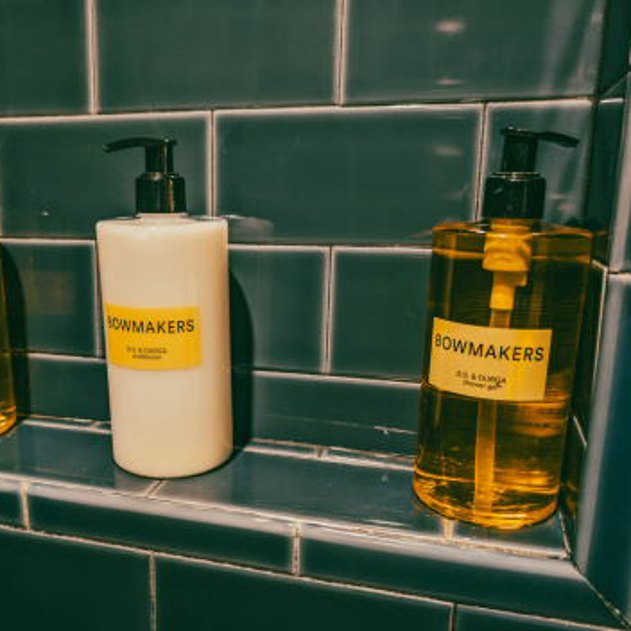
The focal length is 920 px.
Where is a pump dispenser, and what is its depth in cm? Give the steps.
Location: (501, 350)
Opposite edges: (479, 522), (526, 131)
Apparent size = sqrt((526 - 479)^2 + (522 - 131)^2) = 394 px
Physical size: about 19.2 cm
Distance from the camera = focal length * physical size / apparent size = 920 * 19.2 / 394 = 44.8 cm
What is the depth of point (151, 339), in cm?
48.6
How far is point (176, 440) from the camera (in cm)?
51.0
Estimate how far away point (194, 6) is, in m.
0.531
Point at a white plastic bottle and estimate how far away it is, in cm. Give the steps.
Location: (165, 325)
Opposite edges: (155, 142), (176, 475)
Apparent size = sqrt((176 - 155)^2 + (475 - 142)^2) = 334 px
Physical size: about 17.8 cm
Distance from the camera = focal length * physical size / apparent size = 920 * 17.8 / 334 = 49.0 cm
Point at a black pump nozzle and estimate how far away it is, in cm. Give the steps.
Location: (520, 176)
Opposite edges: (501, 217), (540, 131)
Apparent size = sqrt((540 - 501)^2 + (217 - 131)^2) = 94 px
Physical size: about 4.5 cm
Distance from the camera = focal length * physical size / apparent size = 920 * 4.5 / 94 = 44.0 cm
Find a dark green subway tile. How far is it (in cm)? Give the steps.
Location: (454, 572)
Opposite edges: (303, 547), (619, 622)
Apparent size = sqrt((619 - 303)^2 + (622 - 547)^2) = 325 px
Physical size: about 15.7 cm
Distance from the camera = focal length * physical size / apparent size = 920 * 15.7 / 325 = 44.4 cm
